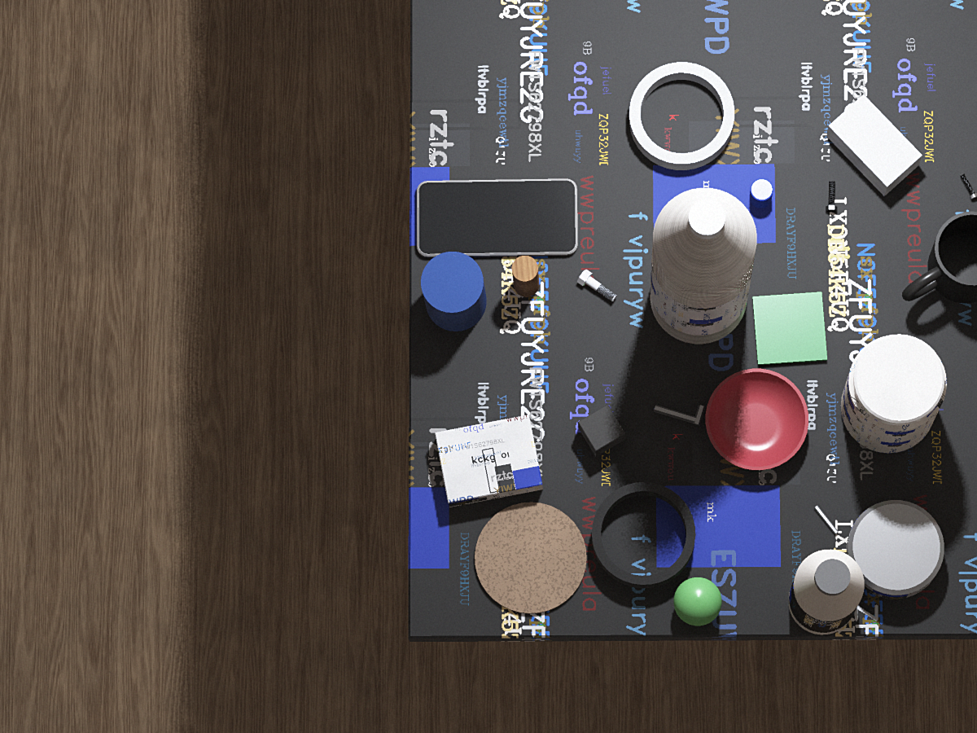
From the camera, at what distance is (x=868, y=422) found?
3.182 metres

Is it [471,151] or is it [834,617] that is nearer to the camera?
[834,617]

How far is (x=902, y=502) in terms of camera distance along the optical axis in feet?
10.663

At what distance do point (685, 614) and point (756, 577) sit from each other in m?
0.082

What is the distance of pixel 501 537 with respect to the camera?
3.285 m

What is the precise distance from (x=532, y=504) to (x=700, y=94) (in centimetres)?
41.1

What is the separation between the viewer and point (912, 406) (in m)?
3.156

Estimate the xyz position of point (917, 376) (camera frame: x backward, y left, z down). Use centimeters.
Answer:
(-316.1, -37.0, 0.9)

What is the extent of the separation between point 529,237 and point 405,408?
75.7 cm

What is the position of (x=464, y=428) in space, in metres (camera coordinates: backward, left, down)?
(-3.281, 0.021, 0.056)

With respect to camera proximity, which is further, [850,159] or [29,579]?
[29,579]

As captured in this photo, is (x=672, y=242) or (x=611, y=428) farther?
(x=611, y=428)

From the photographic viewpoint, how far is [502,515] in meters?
3.289

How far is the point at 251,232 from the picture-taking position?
4.104 meters

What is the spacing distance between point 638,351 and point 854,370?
0.747 feet

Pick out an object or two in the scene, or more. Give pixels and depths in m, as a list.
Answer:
- phone (497, 217): 3.337 m

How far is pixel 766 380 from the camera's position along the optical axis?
3.293 metres

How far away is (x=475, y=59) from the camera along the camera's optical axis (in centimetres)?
337.5
